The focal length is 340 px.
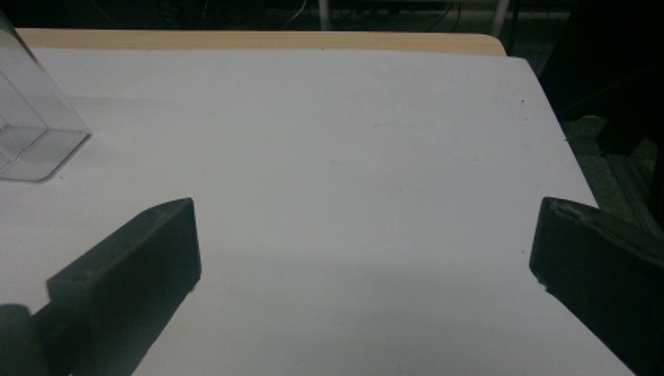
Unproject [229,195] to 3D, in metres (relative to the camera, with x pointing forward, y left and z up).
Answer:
(0.228, 0.068, -0.005)

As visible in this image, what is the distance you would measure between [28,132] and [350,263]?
0.268m

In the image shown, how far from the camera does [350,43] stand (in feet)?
1.329

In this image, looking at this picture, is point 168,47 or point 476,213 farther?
point 168,47

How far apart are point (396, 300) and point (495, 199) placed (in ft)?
0.307

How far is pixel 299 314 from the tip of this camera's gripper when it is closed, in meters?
0.086

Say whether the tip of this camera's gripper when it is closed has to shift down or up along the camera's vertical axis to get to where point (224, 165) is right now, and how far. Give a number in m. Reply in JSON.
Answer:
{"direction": "up", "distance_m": 0.023}

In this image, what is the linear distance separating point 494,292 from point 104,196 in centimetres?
25.2

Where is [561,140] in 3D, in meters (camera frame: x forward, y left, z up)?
(0.244, -0.166, 0.034)

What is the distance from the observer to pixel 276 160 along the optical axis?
0.247m

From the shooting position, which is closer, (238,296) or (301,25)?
(238,296)

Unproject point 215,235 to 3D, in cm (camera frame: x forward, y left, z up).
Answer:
(20.6, 7.0, -2.9)

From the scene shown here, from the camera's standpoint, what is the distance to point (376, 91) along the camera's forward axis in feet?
0.974

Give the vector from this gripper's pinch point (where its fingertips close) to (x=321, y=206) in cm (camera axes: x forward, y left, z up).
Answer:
(10.5, 1.5, -0.5)

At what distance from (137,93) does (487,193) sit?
1.037ft

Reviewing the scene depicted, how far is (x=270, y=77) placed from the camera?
1.062 feet

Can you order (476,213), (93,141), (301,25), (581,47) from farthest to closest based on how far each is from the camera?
(301,25), (581,47), (93,141), (476,213)

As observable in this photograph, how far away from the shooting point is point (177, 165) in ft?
0.820

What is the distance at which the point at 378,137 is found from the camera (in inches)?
10.15

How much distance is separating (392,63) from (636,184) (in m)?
1.050

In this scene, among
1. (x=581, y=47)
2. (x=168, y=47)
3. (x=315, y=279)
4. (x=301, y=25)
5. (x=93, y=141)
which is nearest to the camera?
(x=315, y=279)

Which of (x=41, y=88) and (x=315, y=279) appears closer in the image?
(x=315, y=279)

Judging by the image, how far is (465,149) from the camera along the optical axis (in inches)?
9.57

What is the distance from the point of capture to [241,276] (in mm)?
187

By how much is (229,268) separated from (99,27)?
1.394 m

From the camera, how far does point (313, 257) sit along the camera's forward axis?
19.2 cm

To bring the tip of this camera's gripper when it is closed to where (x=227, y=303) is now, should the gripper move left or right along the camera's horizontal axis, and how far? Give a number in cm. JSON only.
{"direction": "left", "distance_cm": 6.3}
